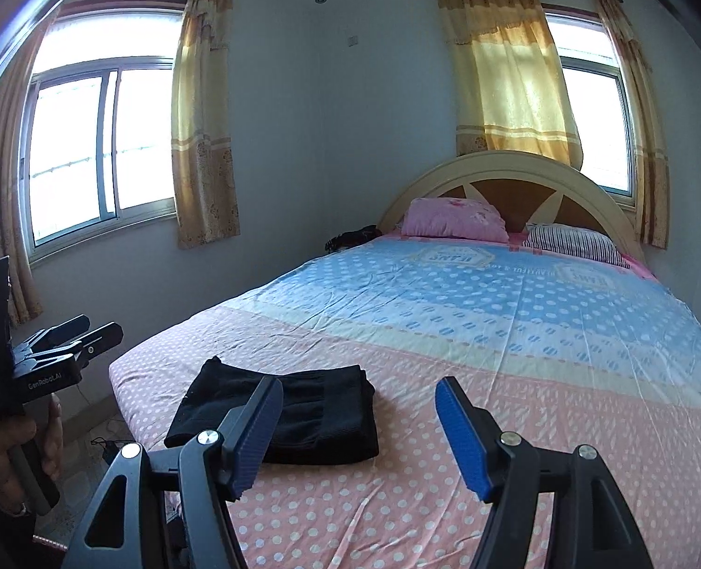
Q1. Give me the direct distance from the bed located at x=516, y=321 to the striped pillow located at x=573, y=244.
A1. Somewhere around 99.6 cm.

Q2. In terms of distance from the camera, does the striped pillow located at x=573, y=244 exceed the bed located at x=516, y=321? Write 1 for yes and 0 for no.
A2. 1

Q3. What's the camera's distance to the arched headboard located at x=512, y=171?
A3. The depth is 148.2 cm.

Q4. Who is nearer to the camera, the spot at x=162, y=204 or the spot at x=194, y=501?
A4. Looks like the spot at x=194, y=501.

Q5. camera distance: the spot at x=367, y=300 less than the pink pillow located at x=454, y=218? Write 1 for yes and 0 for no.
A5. 1

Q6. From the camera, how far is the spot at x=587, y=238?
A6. Its depth is about 111.9 cm.

